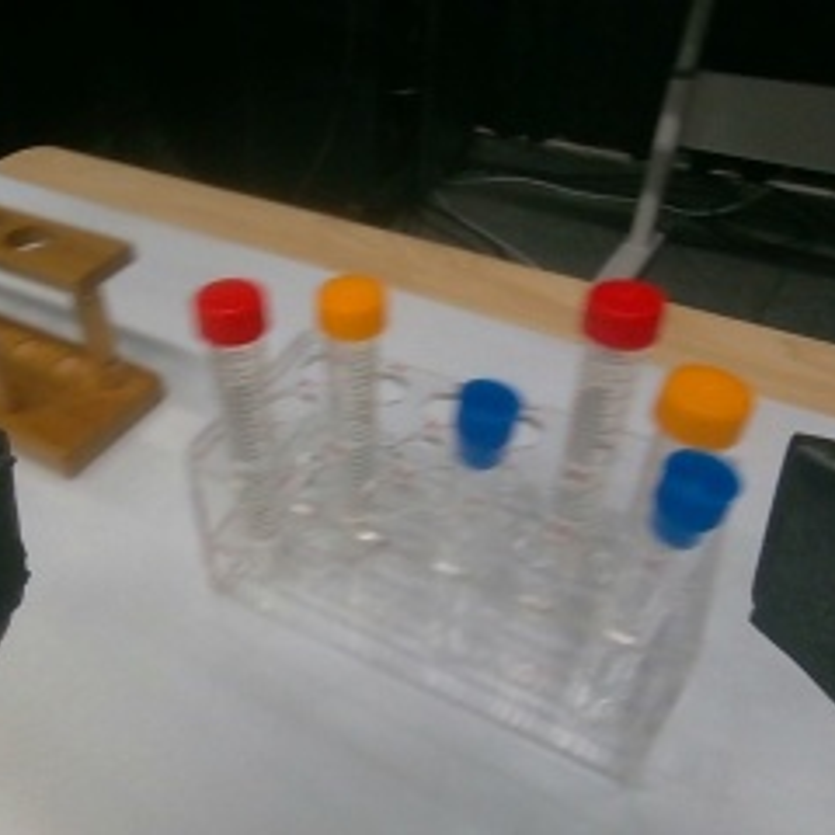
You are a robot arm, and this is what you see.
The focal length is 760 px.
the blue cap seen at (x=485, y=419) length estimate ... 2 cm
